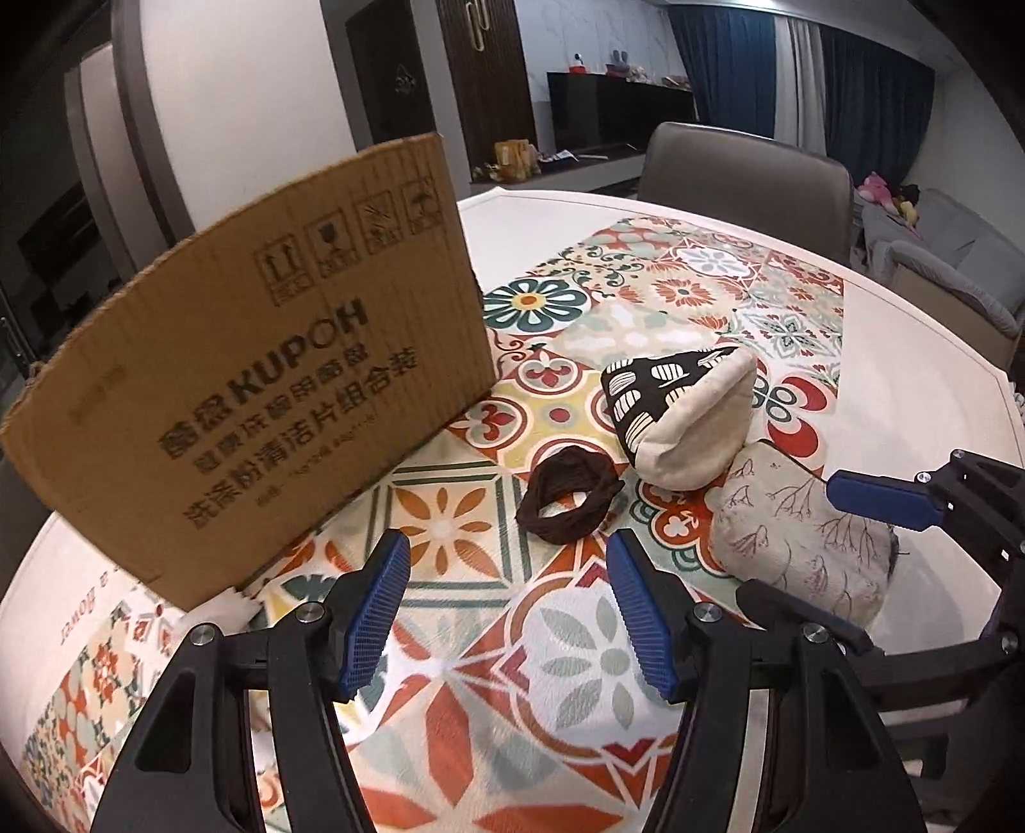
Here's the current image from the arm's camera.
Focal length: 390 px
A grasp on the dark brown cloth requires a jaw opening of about 3.9 cm.
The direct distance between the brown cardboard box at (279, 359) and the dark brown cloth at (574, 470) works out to 13.9 cm.
